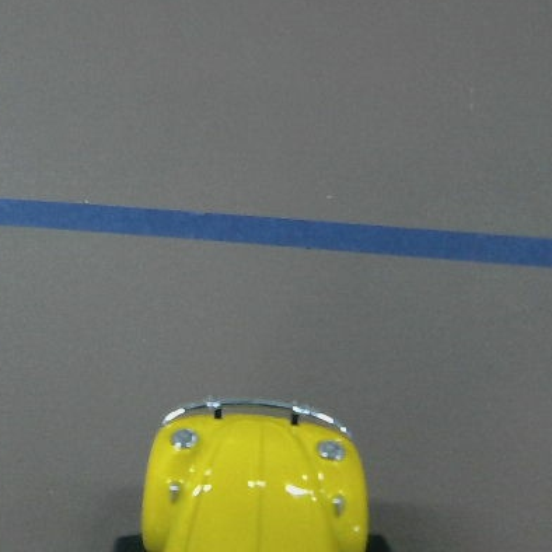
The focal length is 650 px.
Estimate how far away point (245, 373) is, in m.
0.204
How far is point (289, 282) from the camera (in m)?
0.213
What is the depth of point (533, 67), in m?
0.233
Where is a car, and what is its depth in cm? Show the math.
Position in the image: (248, 474)
Edge pixels: (147, 474), (363, 474)
Span in the image = 363 − 147 = 216 px
Physical span ≈ 4.5 cm
Depth = focal length × physical span ÷ span in the image = 650 × 4.5 ÷ 216 = 13.5 cm
